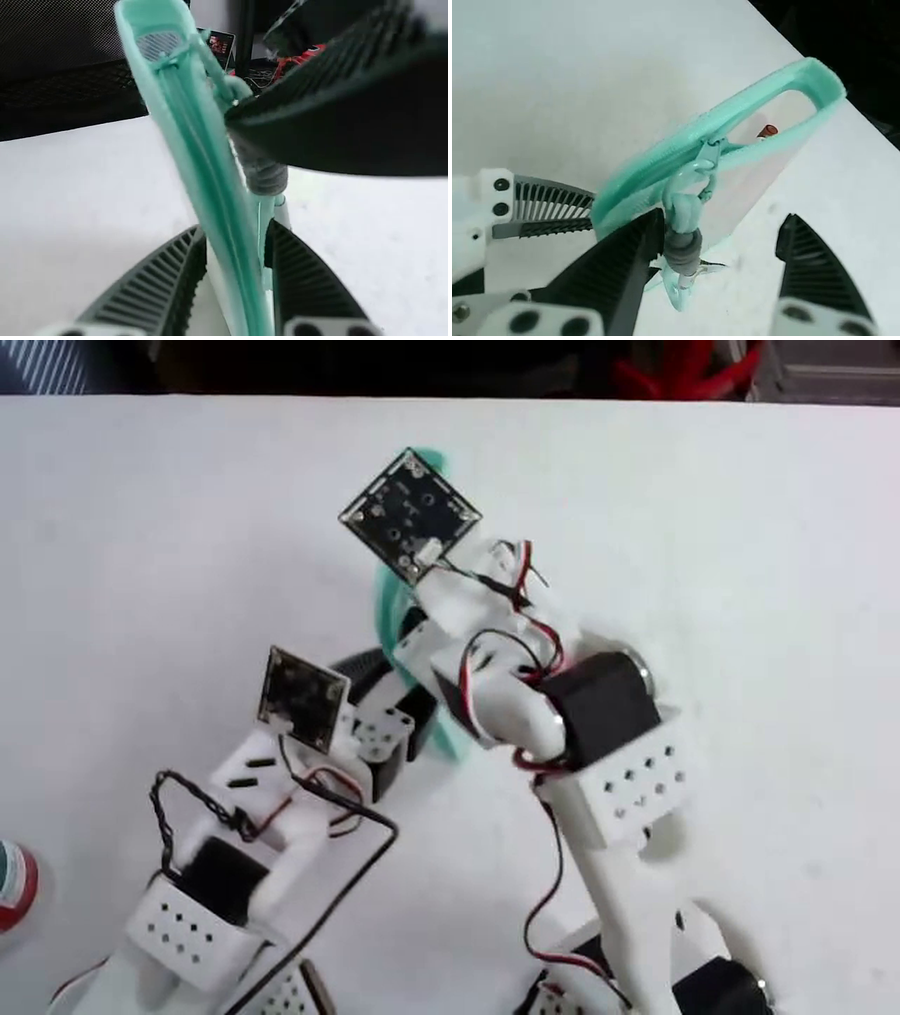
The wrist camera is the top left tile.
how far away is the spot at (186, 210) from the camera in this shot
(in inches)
13.5 in
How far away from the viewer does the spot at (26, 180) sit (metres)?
0.375 m
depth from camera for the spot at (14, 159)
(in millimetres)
403 mm
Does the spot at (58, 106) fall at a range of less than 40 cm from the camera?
nope
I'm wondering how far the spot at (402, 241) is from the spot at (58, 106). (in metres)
0.649 m
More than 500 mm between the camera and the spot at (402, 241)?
nope
